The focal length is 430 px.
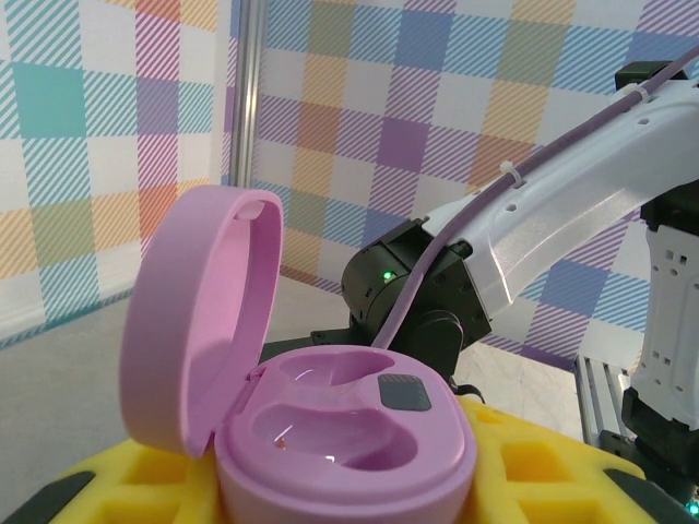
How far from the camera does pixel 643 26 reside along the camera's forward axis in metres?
0.612

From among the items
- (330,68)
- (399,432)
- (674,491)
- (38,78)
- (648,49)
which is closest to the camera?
(399,432)

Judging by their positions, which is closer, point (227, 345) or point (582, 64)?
point (227, 345)

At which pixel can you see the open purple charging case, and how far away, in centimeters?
[350,437], 6.9 centimeters

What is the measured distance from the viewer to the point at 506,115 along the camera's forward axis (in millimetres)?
708

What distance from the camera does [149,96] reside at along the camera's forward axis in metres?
0.678

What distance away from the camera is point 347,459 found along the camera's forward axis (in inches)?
2.58

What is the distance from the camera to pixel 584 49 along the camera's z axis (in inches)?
25.34

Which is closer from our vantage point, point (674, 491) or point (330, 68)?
point (674, 491)

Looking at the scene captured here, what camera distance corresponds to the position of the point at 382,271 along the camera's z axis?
249 mm

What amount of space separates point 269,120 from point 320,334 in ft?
2.307

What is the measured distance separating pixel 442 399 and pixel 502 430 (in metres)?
0.011

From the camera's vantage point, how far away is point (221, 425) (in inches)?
2.65

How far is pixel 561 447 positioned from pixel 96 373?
1.912 feet

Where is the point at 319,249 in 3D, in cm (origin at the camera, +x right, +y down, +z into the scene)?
(-5.1, -3.0, 92.2)

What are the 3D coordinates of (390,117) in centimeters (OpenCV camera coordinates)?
(8.6, -26.8, 78.4)

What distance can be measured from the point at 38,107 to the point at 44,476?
43.2 cm

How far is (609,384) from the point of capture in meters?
0.686
